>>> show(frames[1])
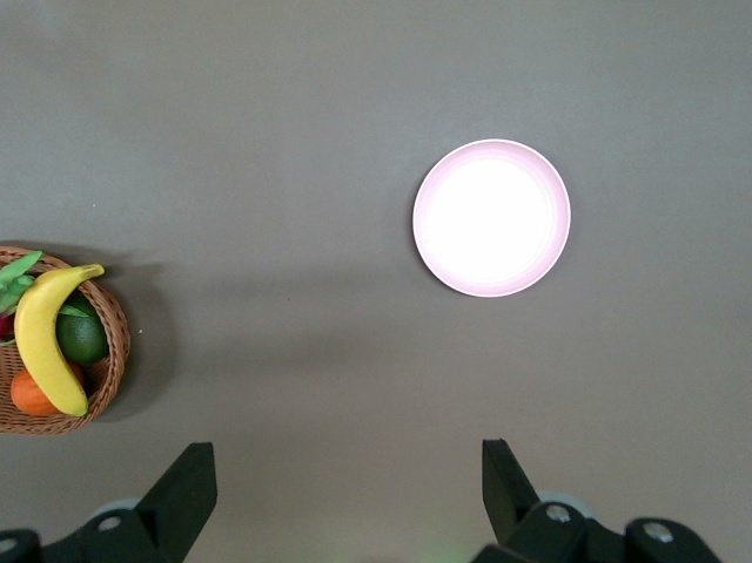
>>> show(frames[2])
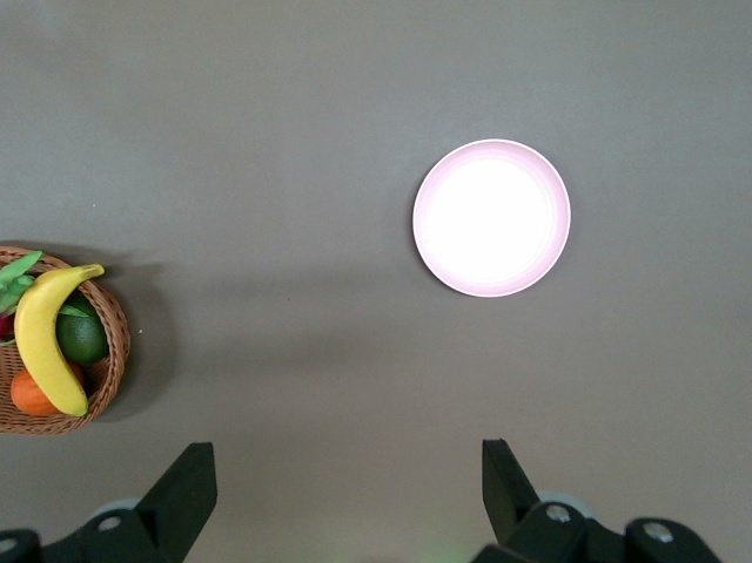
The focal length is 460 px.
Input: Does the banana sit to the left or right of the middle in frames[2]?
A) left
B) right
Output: A)
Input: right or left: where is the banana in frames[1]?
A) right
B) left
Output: B)
